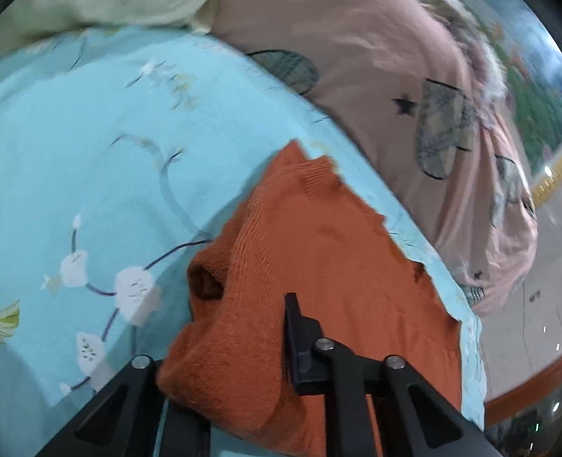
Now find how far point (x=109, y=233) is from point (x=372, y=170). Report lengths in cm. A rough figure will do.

43

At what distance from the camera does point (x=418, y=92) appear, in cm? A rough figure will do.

31

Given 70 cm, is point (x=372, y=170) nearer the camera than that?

yep

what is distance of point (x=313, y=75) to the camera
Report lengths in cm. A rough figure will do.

35

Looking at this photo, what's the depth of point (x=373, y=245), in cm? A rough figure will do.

29

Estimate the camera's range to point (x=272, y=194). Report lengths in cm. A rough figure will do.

17

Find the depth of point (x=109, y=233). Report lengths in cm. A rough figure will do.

10

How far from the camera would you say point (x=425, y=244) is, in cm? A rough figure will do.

47

